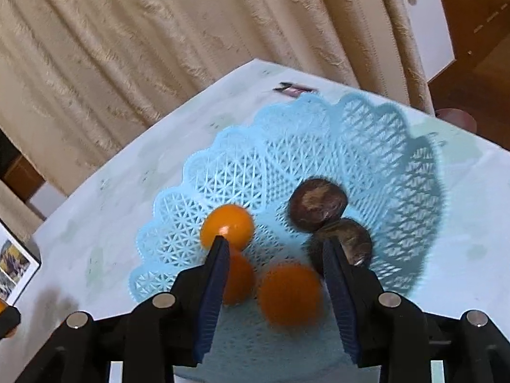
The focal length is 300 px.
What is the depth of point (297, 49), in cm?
82.1
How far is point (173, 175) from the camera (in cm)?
38.9
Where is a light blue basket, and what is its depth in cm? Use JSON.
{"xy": [358, 144], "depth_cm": 21.4}
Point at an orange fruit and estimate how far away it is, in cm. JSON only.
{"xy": [229, 221], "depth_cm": 21.4}
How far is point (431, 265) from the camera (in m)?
0.150
